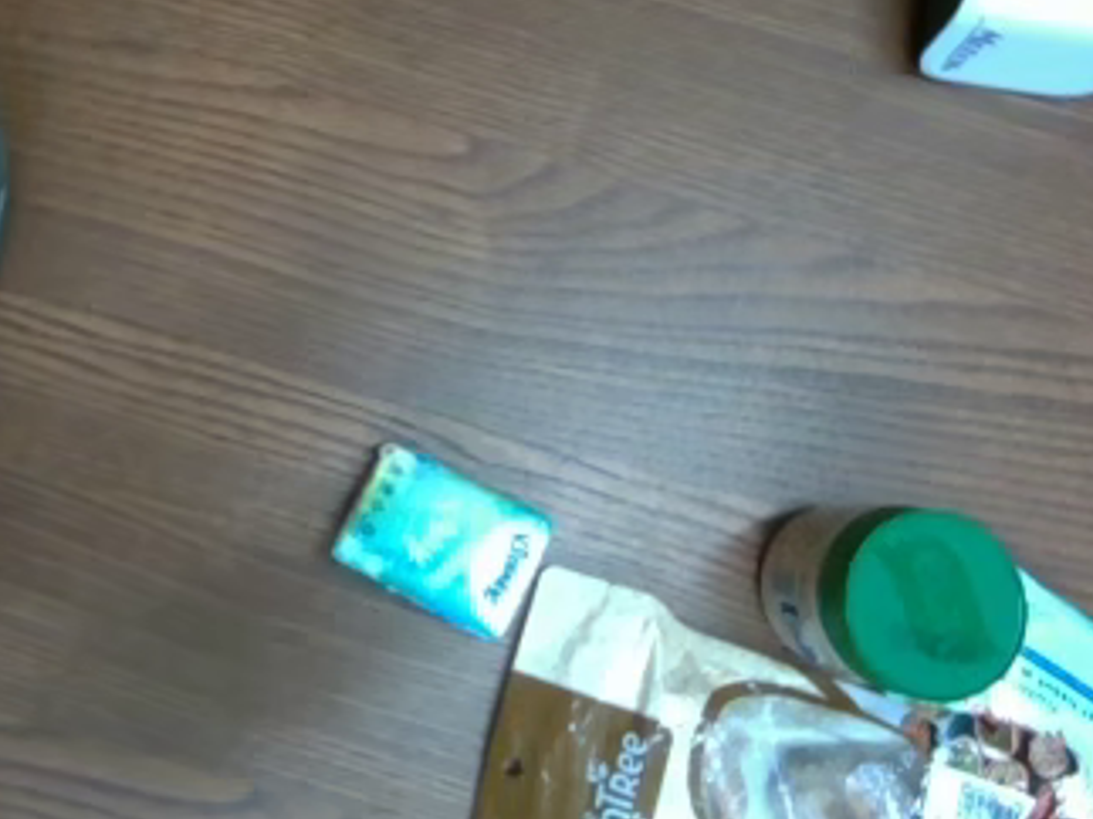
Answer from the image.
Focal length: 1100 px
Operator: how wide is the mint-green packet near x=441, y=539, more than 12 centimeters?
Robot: No.
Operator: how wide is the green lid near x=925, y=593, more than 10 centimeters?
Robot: No.
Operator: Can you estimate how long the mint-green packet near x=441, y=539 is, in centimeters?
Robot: About 7.5 centimeters.
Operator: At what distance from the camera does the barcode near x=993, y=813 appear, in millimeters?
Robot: About 406 millimeters.
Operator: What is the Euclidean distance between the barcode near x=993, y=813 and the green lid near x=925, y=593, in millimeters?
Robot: About 102 millimeters.
